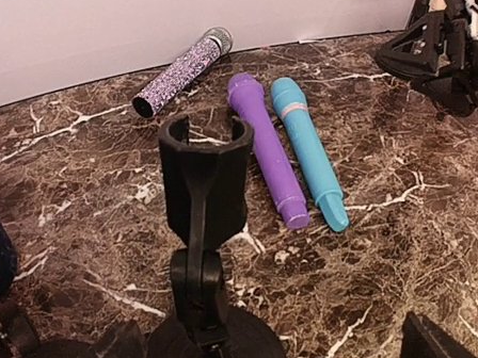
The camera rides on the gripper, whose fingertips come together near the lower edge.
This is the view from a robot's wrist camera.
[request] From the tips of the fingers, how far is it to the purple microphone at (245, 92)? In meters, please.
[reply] approx. 0.387 m
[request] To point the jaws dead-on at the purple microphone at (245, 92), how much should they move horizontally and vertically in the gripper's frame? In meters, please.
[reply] 0.028 m to the left, then 0.035 m down
